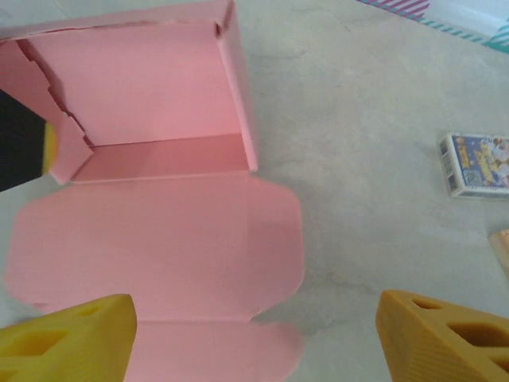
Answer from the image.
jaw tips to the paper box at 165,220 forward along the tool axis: 14.7 centimeters
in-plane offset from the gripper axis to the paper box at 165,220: left 7.1 centimeters, down 5.9 centimeters
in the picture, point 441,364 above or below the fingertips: below
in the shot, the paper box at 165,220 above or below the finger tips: above
